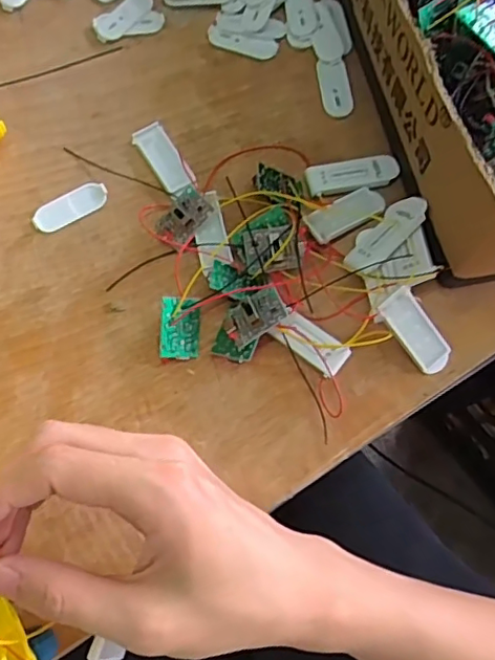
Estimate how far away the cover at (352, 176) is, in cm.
38.7
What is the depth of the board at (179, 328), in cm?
35.4
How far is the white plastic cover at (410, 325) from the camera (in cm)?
34.5
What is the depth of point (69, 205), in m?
0.385
